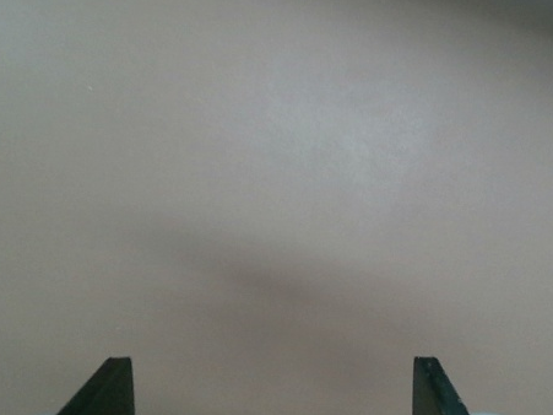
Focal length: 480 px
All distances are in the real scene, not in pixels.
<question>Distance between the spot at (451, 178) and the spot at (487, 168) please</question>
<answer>~1.6 inches</answer>
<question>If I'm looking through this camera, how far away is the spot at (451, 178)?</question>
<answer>~20.7 inches</answer>
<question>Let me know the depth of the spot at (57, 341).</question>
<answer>~22.8 inches</answer>
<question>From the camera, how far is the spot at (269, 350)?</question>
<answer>~21.8 inches</answer>
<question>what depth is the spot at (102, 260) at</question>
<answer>~22.5 inches</answer>
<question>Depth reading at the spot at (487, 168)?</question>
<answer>~20.5 inches</answer>
